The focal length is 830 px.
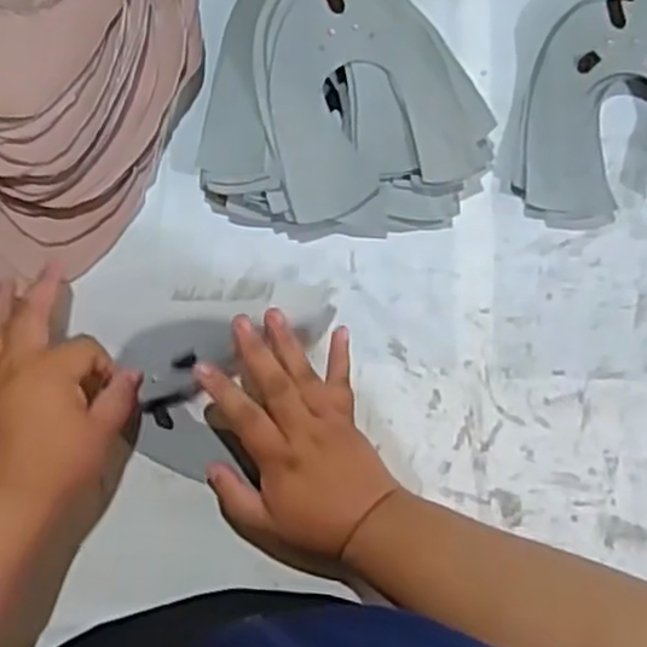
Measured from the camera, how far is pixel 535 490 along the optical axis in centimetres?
62.1

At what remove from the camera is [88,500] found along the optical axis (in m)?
0.579

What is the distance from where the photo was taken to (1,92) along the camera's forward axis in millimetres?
556

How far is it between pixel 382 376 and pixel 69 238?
0.250 m

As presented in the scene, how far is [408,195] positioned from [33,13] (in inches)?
12.29

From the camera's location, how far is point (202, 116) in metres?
0.612

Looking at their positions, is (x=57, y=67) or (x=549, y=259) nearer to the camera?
(x=57, y=67)

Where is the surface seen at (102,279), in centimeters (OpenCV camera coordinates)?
(-16.3, -3.2, 60.5)

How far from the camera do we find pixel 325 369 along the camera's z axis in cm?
58.7

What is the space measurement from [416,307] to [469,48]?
0.695ft

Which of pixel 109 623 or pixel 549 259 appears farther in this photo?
pixel 549 259

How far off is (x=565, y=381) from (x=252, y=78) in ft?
1.030

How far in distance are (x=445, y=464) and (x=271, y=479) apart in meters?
0.137

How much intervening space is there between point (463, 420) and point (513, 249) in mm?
131

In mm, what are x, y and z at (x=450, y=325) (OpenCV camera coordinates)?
(91, 0, 629)

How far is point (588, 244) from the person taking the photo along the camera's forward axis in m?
0.644

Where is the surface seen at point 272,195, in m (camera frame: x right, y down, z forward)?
(-0.036, -0.092, 0.592)

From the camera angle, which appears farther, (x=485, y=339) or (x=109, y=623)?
(x=485, y=339)

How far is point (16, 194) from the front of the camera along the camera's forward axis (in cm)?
58.1

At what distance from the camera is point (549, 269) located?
0.639 m

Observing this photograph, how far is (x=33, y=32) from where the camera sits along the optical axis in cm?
57.7
